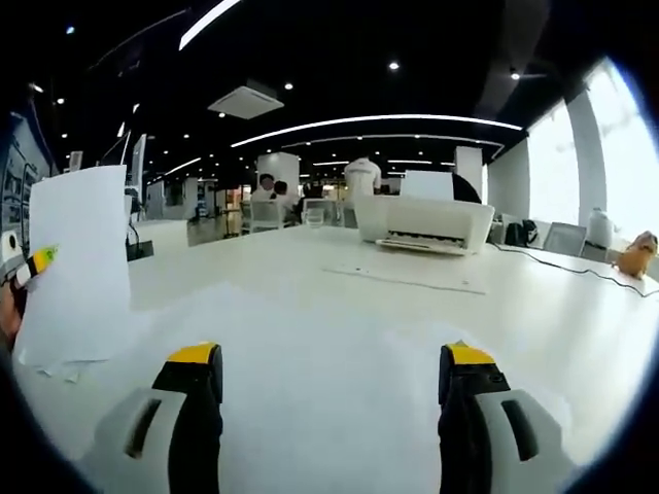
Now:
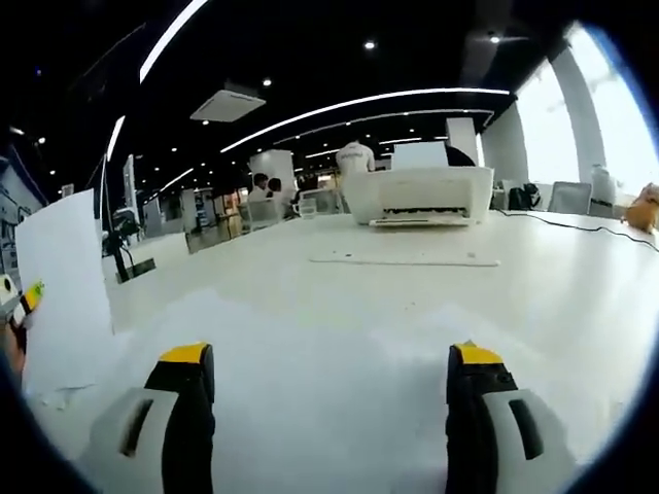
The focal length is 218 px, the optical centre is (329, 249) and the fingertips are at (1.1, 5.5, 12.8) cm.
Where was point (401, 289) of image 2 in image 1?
[403, 305]
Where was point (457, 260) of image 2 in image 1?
[453, 286]
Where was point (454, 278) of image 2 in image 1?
[449, 301]
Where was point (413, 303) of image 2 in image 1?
[412, 318]
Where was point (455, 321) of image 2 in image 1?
[448, 333]
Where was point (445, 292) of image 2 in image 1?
[441, 311]
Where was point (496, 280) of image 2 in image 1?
[487, 307]
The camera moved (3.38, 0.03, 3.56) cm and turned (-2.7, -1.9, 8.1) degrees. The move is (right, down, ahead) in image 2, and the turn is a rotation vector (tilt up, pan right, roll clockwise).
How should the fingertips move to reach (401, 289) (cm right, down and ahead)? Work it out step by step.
In image 1: (403, 305)
Lens distortion: too large to triangulate
Estimated depth ≈ 22.5 cm
Right of the camera ≈ 7.7 cm
Down from the camera ≈ 4.3 cm
From the fingertips = (right, down, depth) - fingertips = (7.7, 4.3, 22.5) - (1.1, 5.5, 12.8) = (6.6, -1.2, 9.7) cm
Between the fingers? no
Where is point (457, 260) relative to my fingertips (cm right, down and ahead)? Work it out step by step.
In image 1: (453, 286)
Lens distortion: too large to triangulate
Estimated depth ≈ 27.0 cm
Right of the camera ≈ 18.1 cm
Down from the camera ≈ 1.6 cm
From the fingertips = (right, down, depth) - fingertips = (18.1, 1.6, 27.0) - (1.1, 5.5, 12.8) = (17.0, -3.9, 14.2) cm
Between the fingers? no
